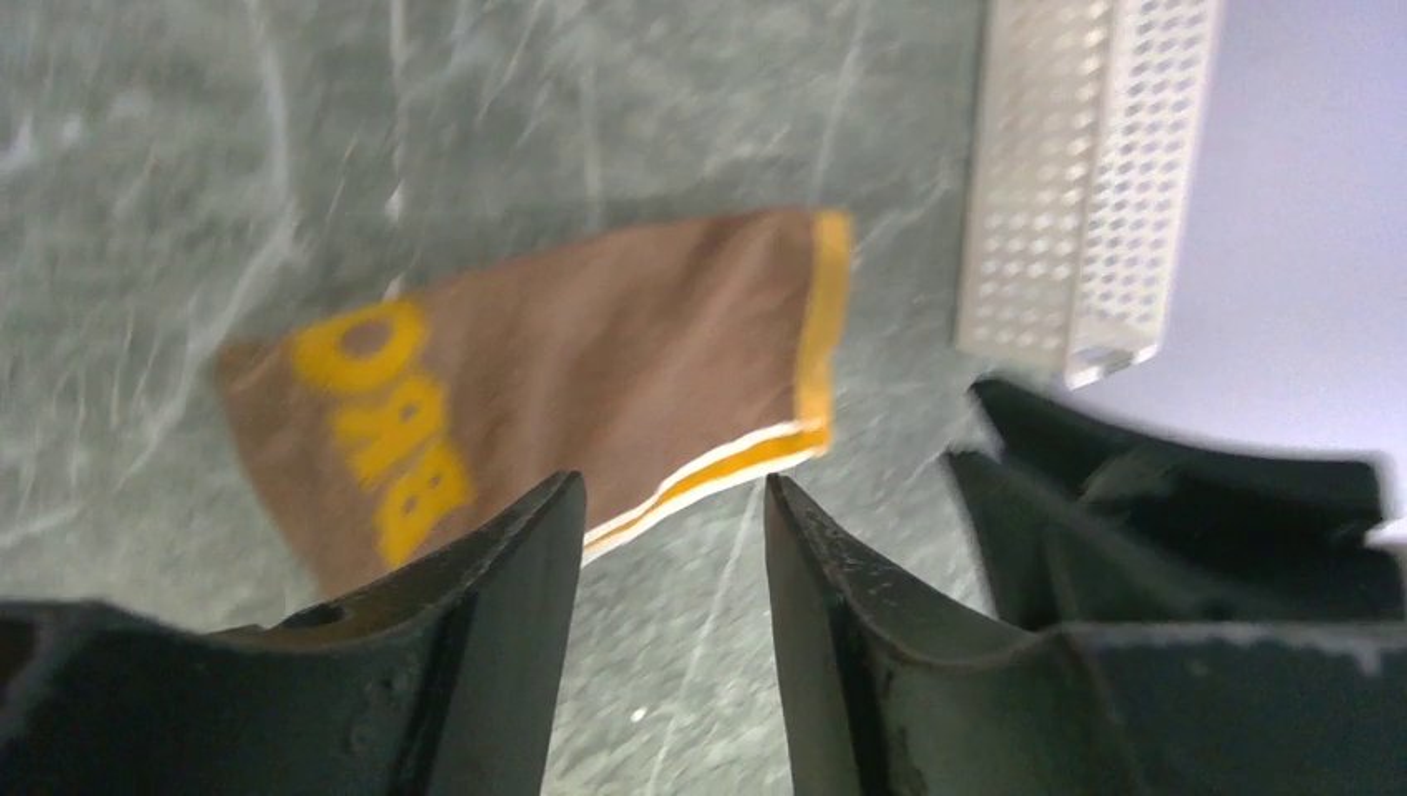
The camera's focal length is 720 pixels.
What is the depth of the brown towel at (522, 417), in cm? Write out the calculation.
Physical size ~ 23.8 cm
Opposite edges: (258, 490), (841, 330)
Apparent size = sqrt((841 - 258)**2 + (490 - 330)**2) = 605 px
Distance = focal length * physical size / apparent size = 720 * 23.8 / 605 = 28.3 cm
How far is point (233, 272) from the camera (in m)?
0.201
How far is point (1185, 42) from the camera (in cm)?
52.6
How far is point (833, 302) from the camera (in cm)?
32.3
